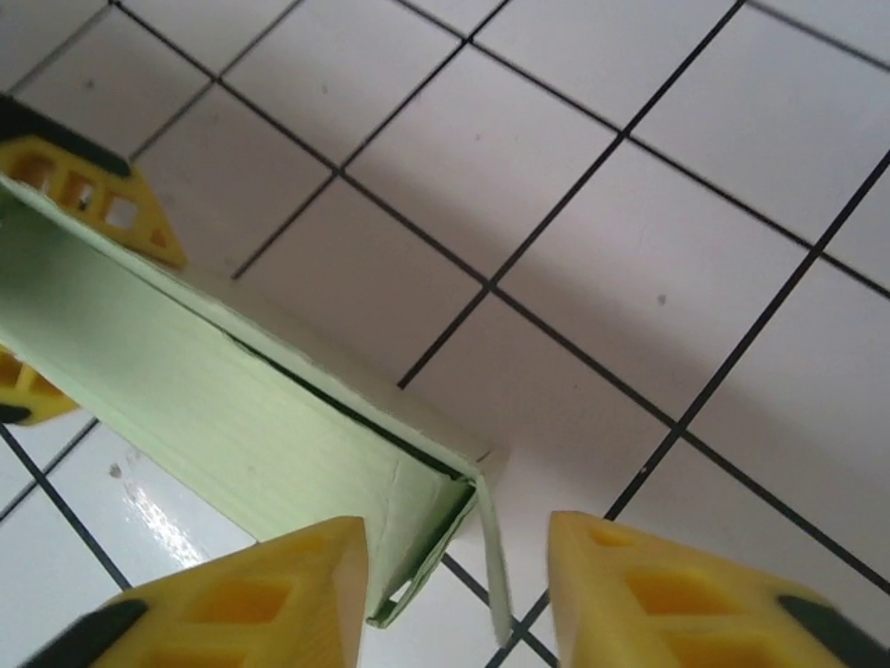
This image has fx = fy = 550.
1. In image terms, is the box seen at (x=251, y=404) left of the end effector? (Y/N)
Y
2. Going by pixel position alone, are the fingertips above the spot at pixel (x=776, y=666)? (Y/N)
Y.
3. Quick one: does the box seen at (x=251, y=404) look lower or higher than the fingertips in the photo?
Higher.
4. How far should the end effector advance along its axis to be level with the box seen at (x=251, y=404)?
0.048 meters forward.
